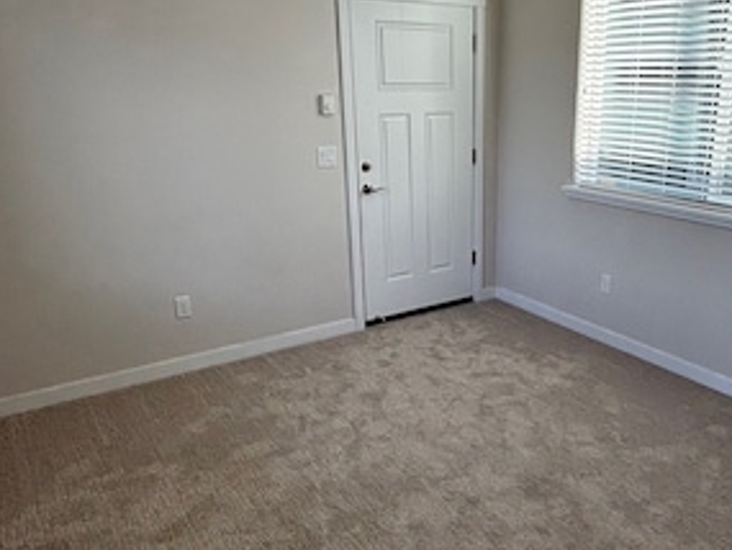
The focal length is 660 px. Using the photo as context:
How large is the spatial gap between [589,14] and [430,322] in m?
2.06

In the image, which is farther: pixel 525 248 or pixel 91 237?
pixel 525 248

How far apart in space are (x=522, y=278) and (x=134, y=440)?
253 centimetres

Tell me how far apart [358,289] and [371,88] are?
1181mm

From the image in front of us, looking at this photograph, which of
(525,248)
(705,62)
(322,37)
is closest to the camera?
(705,62)

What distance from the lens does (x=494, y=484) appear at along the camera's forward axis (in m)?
2.49

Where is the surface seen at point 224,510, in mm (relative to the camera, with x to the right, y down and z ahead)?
(-473, 846, 2503)

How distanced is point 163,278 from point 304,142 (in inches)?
40.2

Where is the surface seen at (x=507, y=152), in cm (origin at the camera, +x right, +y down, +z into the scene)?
(97, -81, 429)

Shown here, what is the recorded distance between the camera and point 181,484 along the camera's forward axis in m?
2.69

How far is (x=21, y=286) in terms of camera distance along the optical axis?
3.31 metres

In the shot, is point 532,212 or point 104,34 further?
point 532,212

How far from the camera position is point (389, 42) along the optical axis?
3.84 meters

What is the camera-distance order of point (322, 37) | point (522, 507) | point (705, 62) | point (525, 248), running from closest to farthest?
point (522, 507) < point (705, 62) < point (322, 37) < point (525, 248)

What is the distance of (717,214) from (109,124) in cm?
288

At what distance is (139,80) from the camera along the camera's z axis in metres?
3.31

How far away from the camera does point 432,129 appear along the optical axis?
4.10 m

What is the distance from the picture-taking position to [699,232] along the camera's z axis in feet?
10.1

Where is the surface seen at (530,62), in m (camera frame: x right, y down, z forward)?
(1.04, -1.31, 3.96)

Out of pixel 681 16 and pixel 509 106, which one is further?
pixel 509 106

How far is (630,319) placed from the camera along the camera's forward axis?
11.7 ft

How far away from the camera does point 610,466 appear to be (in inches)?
99.6

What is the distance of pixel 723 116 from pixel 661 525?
1.89 m
